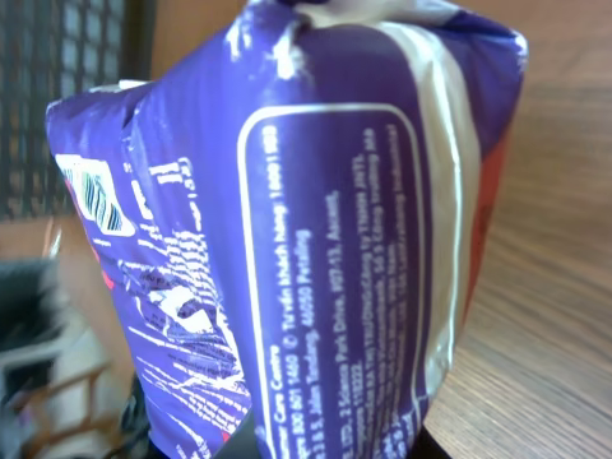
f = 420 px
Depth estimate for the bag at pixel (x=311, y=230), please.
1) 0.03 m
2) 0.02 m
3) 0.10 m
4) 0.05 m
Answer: 4
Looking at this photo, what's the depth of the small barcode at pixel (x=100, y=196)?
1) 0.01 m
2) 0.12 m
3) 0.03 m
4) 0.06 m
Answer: 2
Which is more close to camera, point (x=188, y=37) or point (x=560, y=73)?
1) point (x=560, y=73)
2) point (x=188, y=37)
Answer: 1
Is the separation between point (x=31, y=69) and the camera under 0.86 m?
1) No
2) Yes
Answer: 2
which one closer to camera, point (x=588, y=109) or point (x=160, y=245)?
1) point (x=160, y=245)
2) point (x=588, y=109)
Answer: 1
